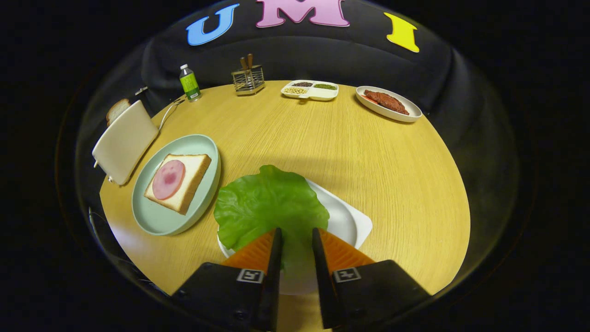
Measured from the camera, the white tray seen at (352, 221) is 15.3 cm away.
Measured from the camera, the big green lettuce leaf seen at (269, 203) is 15.9 cm away.
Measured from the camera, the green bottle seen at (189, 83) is 37.2 cm away.
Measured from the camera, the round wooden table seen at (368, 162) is 21.9 cm away.
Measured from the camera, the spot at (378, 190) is 18.6 cm away.
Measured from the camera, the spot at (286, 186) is 16.7 cm away.
